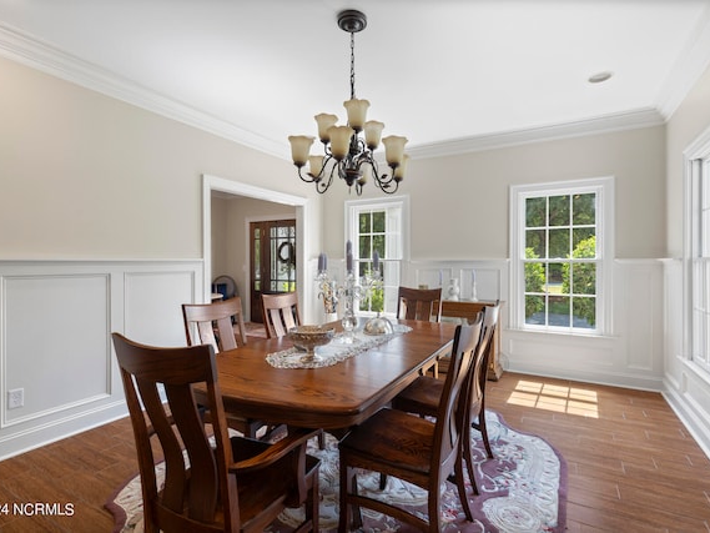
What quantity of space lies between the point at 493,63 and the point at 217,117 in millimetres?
2612

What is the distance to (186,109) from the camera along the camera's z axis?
3537mm

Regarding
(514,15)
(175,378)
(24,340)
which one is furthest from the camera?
(24,340)

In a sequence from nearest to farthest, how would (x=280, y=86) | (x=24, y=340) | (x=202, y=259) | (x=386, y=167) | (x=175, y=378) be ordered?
(x=175, y=378) < (x=24, y=340) < (x=280, y=86) < (x=202, y=259) < (x=386, y=167)

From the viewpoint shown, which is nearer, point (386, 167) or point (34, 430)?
point (34, 430)

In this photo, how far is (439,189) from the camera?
4.62m

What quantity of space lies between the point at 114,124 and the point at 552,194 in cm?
420

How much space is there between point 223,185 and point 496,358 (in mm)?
3352

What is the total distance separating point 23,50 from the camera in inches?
100

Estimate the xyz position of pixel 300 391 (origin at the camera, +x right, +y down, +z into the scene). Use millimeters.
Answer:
(-212, 484, 1479)

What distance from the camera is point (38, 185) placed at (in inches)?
105

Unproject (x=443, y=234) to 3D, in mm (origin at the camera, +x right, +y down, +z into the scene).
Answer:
(1084, -396, 4602)

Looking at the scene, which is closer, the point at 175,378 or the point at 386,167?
the point at 175,378

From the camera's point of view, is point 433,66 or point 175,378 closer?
point 175,378

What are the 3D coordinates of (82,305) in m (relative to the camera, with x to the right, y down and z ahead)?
(-2.04, 0.29, 2.89)

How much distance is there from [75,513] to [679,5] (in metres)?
4.25

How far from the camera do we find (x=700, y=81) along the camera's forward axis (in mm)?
2622

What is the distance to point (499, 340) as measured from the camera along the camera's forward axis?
410 centimetres

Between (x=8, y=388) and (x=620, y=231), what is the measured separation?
516 centimetres

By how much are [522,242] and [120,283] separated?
13.0 ft

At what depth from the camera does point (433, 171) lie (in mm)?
4655

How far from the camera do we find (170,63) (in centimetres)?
279

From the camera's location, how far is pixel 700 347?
2838 mm
